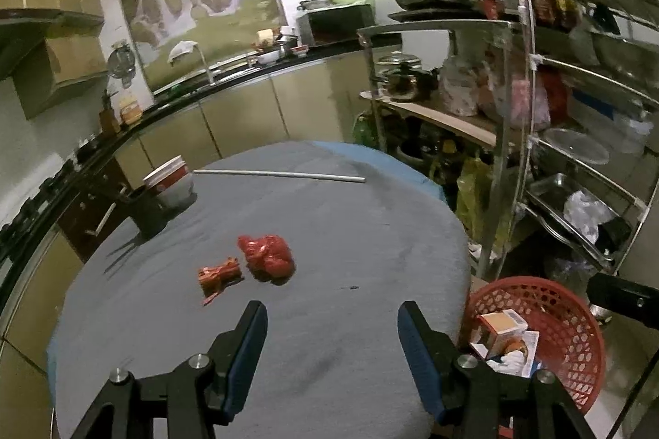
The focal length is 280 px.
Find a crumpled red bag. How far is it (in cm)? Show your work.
Position in the image: (266, 258)
Endpoints: (244, 259), (292, 257)
Size in pixels = √((292 − 244)² + (259 − 257)²) = 48 px
Actual size ≈ 6.8 cm
Distance = focal length × actual size ÷ size in pixels = 280 × 6.8 ÷ 48 = 39.7 cm
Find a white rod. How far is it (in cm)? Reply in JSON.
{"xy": [279, 174], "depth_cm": 62.5}
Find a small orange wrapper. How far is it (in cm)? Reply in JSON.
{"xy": [218, 278], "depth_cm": 38.6}
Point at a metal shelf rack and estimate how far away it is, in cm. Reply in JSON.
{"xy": [529, 81], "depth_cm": 40.6}
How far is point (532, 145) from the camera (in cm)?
49.7
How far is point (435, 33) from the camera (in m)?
1.12
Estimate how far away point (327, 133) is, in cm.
169.5
